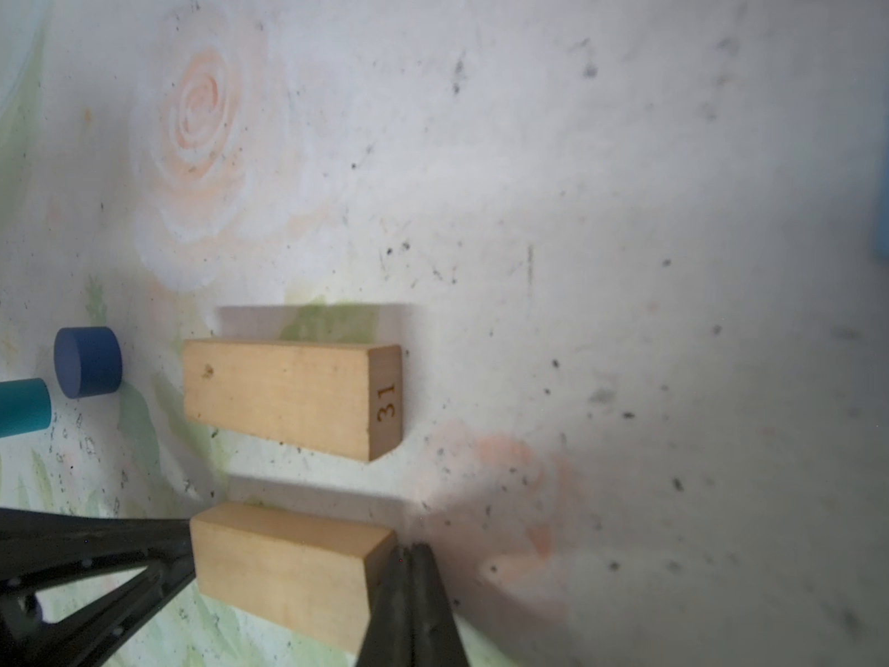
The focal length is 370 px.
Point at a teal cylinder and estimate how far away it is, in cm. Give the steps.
Pixel: (6, 409)
Opposite edges: (2, 382), (8, 436)
Apparent size = sqrt((8 - 2)^2 + (436 - 382)^2) = 54 px
True size: about 2.9 cm
Distance from the camera = focal length * true size / apparent size = 370 * 2.9 / 54 = 19.9 cm
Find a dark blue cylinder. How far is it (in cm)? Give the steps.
Pixel: (87, 363)
Opposite edges: (54, 364), (121, 359)
Apparent size = sqrt((121 - 54)^2 + (364 - 359)^2) = 67 px
True size: about 2.9 cm
Distance from the camera = focal length * true size / apparent size = 370 * 2.9 / 67 = 16.0 cm
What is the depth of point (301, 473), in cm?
11.8
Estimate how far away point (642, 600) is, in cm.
7.2
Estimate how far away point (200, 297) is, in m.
0.14
